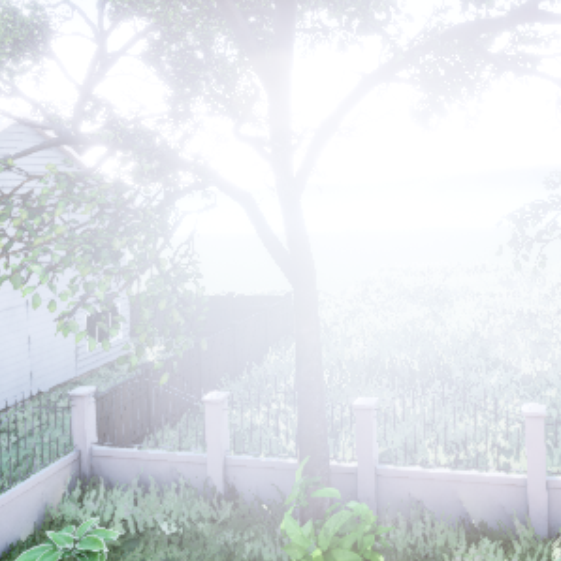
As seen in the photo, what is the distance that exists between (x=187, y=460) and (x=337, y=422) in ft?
15.7

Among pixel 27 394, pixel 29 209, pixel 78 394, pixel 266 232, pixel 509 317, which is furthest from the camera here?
pixel 509 317

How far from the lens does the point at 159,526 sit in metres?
14.0

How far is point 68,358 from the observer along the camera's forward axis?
23328 millimetres

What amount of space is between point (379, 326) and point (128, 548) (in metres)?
15.0

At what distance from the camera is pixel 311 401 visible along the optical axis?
470 inches

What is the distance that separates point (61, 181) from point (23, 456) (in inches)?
440

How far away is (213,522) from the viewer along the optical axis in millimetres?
13904

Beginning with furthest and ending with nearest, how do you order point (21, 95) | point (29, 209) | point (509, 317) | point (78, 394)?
point (21, 95) → point (509, 317) → point (78, 394) → point (29, 209)

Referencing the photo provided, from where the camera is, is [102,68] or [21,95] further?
[102,68]

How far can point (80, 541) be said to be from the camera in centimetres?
1359

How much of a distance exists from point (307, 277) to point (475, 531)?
229 inches

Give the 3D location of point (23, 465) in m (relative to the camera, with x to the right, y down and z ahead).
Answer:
(-5.88, 4.22, 16.59)

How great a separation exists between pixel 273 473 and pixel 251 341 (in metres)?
9.80

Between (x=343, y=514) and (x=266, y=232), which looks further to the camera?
(x=266, y=232)

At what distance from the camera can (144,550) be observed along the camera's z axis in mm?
13227

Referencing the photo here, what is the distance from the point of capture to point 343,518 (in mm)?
9562

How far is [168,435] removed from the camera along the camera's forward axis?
1726 centimetres

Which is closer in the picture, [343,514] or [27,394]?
[343,514]

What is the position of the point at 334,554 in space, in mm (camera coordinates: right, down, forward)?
(860, 3762, 9120)

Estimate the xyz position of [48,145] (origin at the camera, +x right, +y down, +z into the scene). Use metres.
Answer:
(-4.36, -2.70, 12.36)

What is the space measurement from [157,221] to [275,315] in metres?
16.4

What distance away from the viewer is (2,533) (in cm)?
1344
